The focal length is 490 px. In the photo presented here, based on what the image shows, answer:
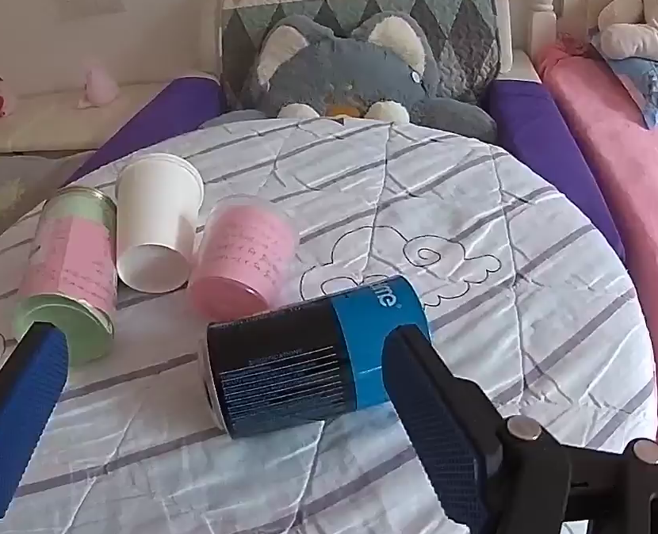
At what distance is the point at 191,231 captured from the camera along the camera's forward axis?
0.34 m

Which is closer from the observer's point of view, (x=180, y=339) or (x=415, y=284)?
(x=180, y=339)

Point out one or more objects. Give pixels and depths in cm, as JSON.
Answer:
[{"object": "white cup", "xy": [157, 220], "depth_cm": 32.5}]

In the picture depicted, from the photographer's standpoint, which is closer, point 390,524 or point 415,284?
point 390,524

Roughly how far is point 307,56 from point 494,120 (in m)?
0.40

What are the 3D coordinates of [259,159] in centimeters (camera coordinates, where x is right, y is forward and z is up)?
(-6.8, 47.9, 10.7)

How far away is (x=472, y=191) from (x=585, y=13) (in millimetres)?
989

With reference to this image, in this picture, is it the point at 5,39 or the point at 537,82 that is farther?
the point at 5,39

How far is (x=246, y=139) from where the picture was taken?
0.51m

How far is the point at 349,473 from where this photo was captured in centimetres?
23.3

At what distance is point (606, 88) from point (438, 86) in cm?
39.6

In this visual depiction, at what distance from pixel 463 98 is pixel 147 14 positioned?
93.6 centimetres

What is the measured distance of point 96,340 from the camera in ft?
0.92

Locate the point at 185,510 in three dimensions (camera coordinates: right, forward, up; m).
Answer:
(-0.065, 0.217, -0.125)

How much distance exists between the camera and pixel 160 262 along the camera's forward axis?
32.3 cm

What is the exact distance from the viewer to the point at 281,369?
225 mm

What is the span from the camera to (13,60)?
138.1 cm

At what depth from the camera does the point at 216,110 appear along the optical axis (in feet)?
3.48
